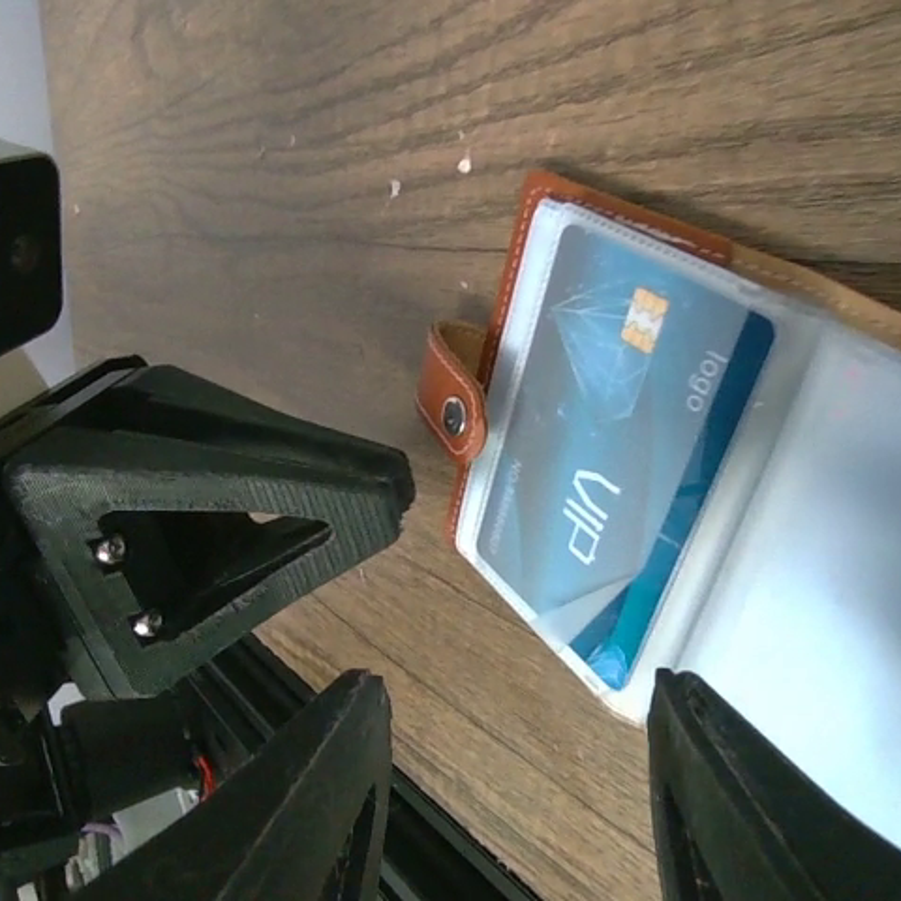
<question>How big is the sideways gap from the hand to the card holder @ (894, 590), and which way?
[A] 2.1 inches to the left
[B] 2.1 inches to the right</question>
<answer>B</answer>
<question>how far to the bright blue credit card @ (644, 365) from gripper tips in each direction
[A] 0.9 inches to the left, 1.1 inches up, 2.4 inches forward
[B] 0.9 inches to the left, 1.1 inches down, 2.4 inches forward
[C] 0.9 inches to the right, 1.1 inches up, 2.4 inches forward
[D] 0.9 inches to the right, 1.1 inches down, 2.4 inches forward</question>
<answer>C</answer>
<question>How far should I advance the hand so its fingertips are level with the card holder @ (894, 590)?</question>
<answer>0.5 inches</answer>
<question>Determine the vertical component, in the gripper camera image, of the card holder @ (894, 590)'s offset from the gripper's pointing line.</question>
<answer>0.4 inches up</answer>
